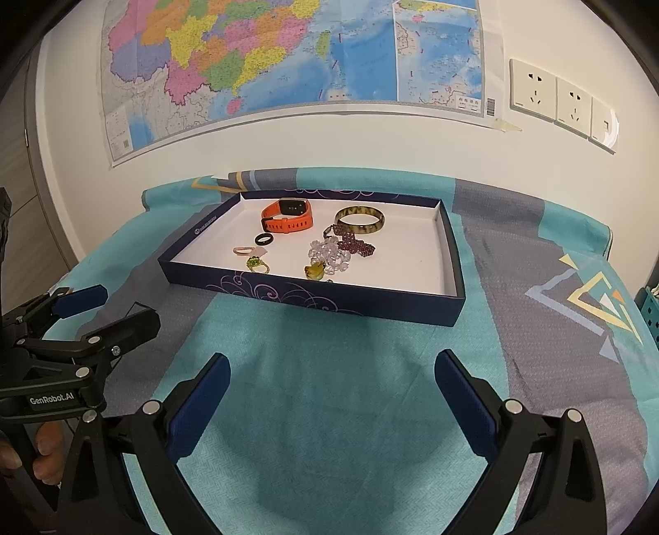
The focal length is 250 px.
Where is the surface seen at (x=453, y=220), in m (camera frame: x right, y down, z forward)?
(0.163, -0.086, 0.301)

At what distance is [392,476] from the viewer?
0.344 ft

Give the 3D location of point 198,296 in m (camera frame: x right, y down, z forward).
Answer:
(-0.132, 0.011, 0.227)

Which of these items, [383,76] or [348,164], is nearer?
[383,76]

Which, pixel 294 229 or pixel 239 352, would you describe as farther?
pixel 294 229

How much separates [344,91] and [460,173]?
22.0 cm

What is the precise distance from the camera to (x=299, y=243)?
11.06 inches

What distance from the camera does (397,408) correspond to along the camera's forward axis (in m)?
0.137

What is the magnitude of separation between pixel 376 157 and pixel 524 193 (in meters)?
0.259

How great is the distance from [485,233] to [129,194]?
2.801 ft

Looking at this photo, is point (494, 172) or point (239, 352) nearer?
point (239, 352)

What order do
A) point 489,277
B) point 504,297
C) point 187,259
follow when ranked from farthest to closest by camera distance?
1. point 187,259
2. point 489,277
3. point 504,297

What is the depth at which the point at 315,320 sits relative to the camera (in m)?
0.197

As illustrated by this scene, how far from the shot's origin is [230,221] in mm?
339

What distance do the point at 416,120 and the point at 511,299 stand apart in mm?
283

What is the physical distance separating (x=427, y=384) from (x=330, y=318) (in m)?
0.089

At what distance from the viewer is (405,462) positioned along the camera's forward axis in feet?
0.362

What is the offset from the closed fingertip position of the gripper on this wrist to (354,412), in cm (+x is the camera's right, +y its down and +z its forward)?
(1.3, 4.1, 0.9)

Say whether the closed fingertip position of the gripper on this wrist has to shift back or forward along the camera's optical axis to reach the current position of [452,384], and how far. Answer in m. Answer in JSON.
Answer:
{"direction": "back", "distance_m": 0.039}

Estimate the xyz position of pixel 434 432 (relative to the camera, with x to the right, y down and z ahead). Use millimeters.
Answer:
(61, 87, 121)

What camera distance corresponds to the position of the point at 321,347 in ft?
0.581

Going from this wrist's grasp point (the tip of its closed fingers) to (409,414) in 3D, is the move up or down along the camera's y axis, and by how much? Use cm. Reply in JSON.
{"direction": "down", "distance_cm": 4.2}

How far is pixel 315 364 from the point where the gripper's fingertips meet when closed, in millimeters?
43

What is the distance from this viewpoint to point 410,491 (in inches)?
3.78

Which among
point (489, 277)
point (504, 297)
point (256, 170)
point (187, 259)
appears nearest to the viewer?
point (504, 297)

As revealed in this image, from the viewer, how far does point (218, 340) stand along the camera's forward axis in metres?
0.185

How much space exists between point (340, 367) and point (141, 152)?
2.228 ft
